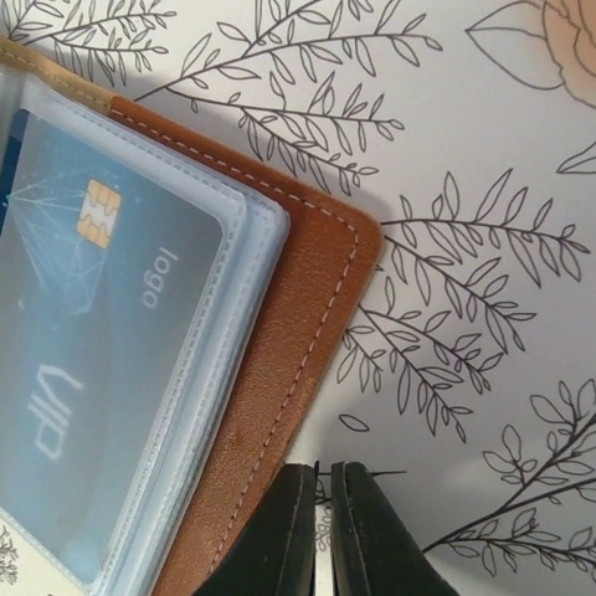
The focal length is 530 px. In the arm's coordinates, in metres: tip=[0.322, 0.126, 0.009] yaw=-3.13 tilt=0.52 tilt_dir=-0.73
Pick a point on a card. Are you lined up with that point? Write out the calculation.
Card: pixel (103, 245)
Where the gripper would land: (333, 489)
Gap right in the picture ≈ -0.041 m
Gap up in the picture ≈ 0.045 m
Picture right, in the arm's axes = (cos(yaw), sin(yaw)) = (cos(-3.13), sin(-3.13)) = (-1.000, -0.012)
Picture up, in the arm's axes = (-sin(yaw), cos(yaw)) = (0.012, -1.000)
Move = gap right * picture right + gap up * picture up = -0.041 * (-1.000, -0.012) + 0.045 * (0.012, -1.000) = (0.042, -0.045) m
New position = tip + move = (0.322, 0.126) + (0.042, -0.045) = (0.364, 0.081) m
Length of the move = sqrt(0.042^2 + (-0.045)^2) = 0.062 m
Lined up (within 0.02 m)? 0.062 >= 0.02, so no
